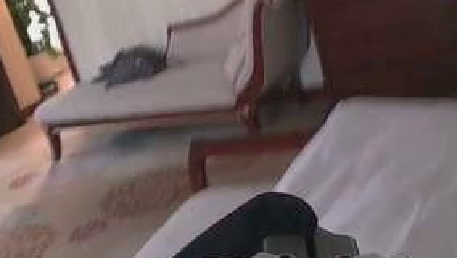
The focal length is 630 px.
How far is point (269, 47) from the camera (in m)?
3.313
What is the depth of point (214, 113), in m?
3.483
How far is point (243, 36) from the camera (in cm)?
335.8
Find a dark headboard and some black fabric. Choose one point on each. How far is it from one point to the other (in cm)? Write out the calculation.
Dark headboard: pixel (428, 15), depth: about 312.3 cm
Black fabric: pixel (139, 63), depth: about 406.7 cm
Gap in the image plane: about 164.9 cm
Depth gap = 406.7 - 312.3 = 94.4 cm
Straight-line distance = sqrt(gap in the image plane^2 + depth gap^2) = sqrt(164.9^2 + 94.4^2) = 190.0 cm
